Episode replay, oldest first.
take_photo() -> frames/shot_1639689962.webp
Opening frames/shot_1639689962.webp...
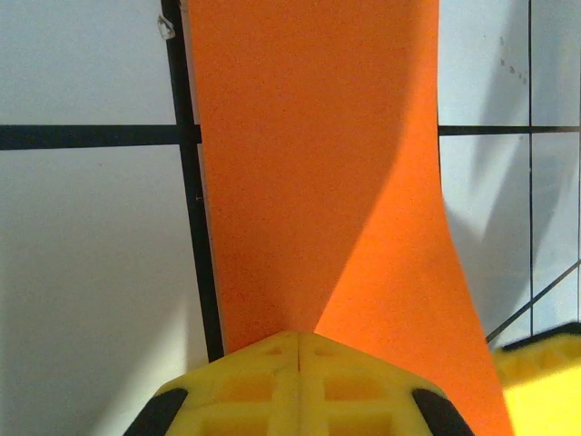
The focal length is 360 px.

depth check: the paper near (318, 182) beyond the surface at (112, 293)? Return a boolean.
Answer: True
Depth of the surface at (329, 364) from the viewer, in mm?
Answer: 73 millimeters.
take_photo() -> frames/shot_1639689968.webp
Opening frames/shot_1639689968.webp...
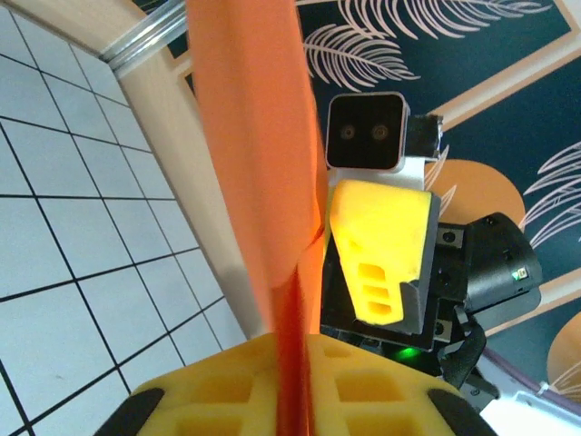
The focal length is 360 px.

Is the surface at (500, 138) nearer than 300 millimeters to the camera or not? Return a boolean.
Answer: False
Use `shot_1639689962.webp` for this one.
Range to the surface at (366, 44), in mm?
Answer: 107 millimeters.
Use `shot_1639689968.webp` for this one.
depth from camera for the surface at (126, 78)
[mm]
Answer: 732 millimeters.
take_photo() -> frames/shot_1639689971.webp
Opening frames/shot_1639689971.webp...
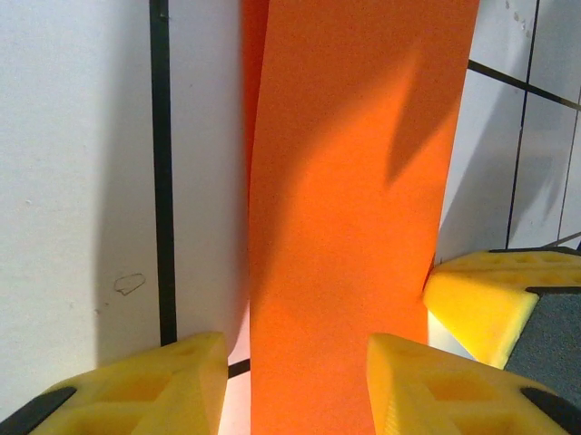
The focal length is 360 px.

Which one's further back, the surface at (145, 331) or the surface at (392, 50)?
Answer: The surface at (392, 50).
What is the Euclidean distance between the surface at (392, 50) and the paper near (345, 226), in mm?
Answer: 59 millimeters.
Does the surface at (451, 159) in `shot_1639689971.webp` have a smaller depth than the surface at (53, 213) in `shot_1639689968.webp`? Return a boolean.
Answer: True
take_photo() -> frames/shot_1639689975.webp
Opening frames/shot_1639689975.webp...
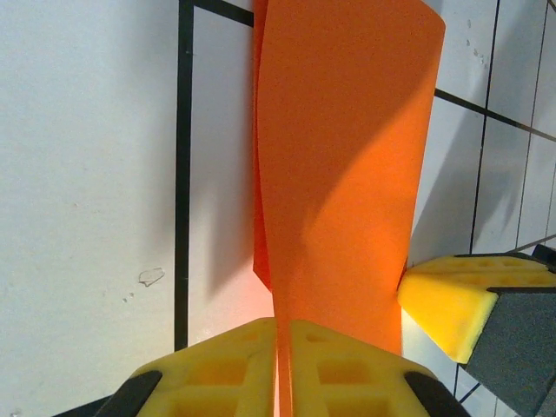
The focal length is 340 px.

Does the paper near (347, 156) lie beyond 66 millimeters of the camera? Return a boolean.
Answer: True
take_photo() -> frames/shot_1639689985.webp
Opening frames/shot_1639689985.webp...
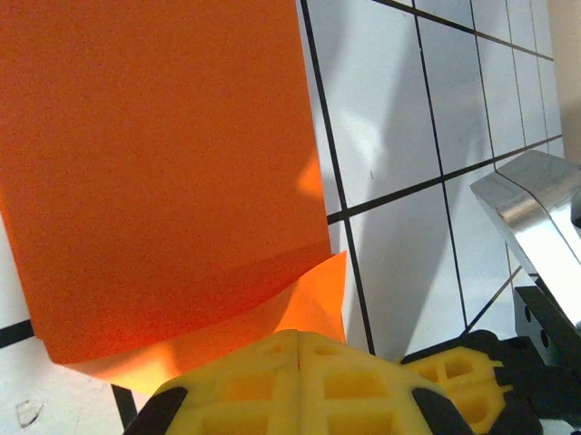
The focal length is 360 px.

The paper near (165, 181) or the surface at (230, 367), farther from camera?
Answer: The paper near (165, 181).
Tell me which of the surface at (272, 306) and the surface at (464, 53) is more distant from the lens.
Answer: The surface at (464, 53).
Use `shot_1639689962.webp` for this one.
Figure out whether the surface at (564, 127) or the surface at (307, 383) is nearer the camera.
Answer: The surface at (307, 383).
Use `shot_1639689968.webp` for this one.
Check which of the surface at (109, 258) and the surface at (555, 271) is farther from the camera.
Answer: The surface at (555, 271).
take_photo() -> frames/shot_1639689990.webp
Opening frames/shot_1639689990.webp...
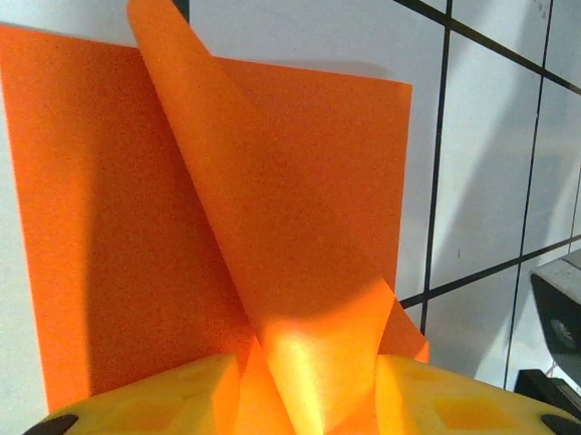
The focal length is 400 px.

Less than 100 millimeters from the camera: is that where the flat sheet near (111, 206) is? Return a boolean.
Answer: True
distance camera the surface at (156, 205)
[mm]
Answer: 78 millimeters.
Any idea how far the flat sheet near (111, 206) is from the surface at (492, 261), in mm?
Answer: 178 millimeters.
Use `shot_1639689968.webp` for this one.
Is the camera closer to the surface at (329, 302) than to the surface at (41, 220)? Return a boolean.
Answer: True
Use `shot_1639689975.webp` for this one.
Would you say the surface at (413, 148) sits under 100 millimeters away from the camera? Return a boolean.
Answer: False
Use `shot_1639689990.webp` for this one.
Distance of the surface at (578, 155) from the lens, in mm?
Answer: 266 millimeters.
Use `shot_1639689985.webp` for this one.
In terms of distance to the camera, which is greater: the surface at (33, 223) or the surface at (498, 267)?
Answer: The surface at (498, 267).
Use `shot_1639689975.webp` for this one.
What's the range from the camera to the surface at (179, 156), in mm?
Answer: 87 millimeters.
